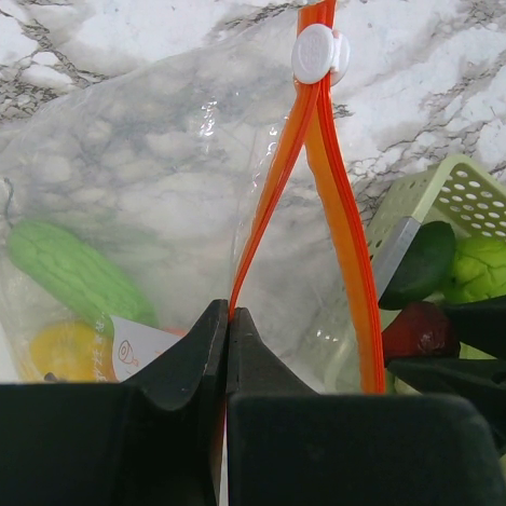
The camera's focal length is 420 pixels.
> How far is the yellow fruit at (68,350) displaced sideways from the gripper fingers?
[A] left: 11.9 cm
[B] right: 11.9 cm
[A] left: 11.9 cm
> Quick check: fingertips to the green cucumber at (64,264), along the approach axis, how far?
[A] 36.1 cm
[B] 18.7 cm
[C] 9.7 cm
[C] 9.7 cm
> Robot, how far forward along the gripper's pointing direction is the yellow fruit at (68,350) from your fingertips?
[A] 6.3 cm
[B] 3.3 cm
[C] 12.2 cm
[A] 6.3 cm
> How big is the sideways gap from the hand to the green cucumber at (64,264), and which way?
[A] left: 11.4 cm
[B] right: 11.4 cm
[A] left: 11.4 cm
